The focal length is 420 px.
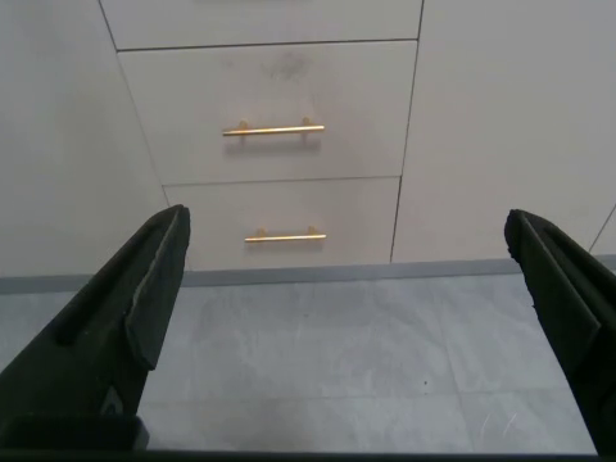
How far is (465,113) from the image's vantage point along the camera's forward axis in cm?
59.7

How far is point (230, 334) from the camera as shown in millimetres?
824

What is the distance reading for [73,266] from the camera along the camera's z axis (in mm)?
835

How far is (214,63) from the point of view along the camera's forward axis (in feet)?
1.757

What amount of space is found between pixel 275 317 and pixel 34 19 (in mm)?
604

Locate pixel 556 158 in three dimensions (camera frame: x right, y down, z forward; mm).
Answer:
(404, -118, 660)

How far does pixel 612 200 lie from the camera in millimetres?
732

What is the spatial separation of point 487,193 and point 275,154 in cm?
36.9

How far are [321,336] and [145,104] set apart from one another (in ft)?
1.667

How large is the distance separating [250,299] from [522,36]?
65.7 cm

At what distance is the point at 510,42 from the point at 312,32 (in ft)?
0.838

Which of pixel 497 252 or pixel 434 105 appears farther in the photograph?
pixel 497 252

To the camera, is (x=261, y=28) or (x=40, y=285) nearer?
(x=261, y=28)

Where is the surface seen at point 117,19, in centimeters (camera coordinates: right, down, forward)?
(-22.6, -25.1, 49.6)

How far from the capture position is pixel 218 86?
1.830ft

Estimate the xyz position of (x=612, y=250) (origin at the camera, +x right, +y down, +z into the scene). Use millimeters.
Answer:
(634, 41, 837)

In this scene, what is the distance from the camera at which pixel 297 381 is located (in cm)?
75.2

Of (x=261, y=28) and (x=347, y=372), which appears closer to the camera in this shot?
(x=261, y=28)

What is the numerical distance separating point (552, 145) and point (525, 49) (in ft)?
0.598

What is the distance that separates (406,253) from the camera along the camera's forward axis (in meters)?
0.806

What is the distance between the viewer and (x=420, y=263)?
0.869 m
